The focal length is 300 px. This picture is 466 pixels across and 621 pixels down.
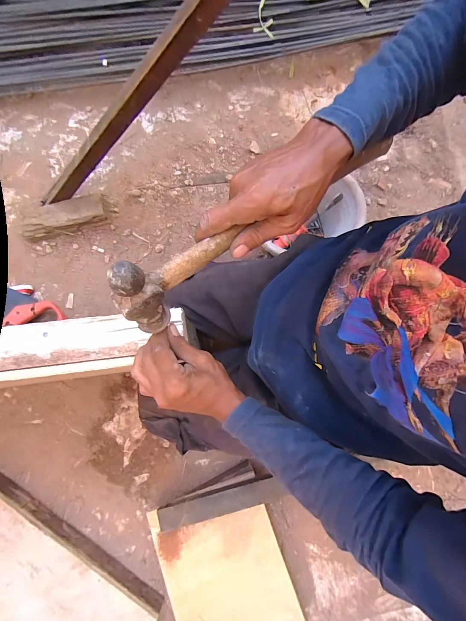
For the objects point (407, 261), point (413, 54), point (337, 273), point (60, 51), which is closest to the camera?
point (407, 261)

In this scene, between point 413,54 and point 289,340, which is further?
point 289,340

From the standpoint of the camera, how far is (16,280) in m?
0.813

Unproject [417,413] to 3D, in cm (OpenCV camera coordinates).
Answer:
(14.6, 8.2, 23.6)

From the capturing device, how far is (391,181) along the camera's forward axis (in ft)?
2.769

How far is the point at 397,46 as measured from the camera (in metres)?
0.266

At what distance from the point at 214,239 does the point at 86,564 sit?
30.56 inches

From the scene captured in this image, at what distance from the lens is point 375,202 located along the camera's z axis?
834 millimetres

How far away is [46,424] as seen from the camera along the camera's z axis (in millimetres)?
742

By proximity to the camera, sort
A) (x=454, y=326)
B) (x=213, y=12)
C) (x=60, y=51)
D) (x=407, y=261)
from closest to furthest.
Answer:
1. (x=454, y=326)
2. (x=407, y=261)
3. (x=213, y=12)
4. (x=60, y=51)

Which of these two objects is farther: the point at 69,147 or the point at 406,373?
the point at 69,147

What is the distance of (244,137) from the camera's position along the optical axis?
0.899 metres

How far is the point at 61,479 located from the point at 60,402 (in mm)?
180

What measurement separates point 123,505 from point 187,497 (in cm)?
18.0

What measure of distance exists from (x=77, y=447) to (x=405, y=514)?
72.6 centimetres

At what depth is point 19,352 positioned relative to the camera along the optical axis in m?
0.362

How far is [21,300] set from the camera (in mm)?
790

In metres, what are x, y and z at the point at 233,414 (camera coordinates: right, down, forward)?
(0.000, 0.115, 0.329)

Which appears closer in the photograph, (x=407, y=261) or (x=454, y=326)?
(x=454, y=326)

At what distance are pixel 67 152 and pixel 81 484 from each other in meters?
0.931

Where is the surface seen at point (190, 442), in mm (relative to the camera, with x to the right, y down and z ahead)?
(-75, 233, 521)

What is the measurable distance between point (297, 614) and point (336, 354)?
0.641 metres

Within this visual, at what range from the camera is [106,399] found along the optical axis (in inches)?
29.48
